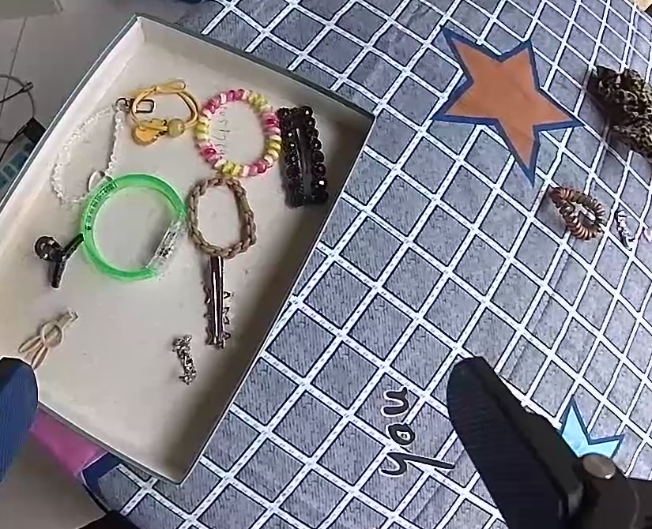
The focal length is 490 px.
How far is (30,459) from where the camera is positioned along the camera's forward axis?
0.781 meters

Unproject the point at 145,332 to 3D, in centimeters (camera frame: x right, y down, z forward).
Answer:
(-12.6, 4.9, 32.4)

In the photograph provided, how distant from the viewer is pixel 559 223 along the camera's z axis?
40.0 cm

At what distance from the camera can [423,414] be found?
35.1 centimetres

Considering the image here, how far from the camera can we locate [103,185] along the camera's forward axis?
324 mm

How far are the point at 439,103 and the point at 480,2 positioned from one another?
0.146 metres

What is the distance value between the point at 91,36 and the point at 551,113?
1.005m

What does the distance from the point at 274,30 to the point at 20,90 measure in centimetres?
83.9

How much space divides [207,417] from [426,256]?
20.1cm

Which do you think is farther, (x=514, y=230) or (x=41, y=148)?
(x=514, y=230)

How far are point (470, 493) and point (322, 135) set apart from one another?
30.9 cm

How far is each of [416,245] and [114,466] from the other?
0.914ft

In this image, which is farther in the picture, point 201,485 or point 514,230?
point 514,230

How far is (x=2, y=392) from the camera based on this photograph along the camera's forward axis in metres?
0.085

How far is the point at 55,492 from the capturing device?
781 mm

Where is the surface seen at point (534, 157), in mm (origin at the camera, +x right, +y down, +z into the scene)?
(193, -92, 407)

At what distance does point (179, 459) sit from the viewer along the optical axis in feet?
1.016

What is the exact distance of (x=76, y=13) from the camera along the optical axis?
952 mm

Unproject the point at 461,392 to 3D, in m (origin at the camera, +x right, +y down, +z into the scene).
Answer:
(0.033, 0.031, 0.111)

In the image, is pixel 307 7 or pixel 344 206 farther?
pixel 307 7

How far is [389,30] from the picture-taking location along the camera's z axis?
40.6cm
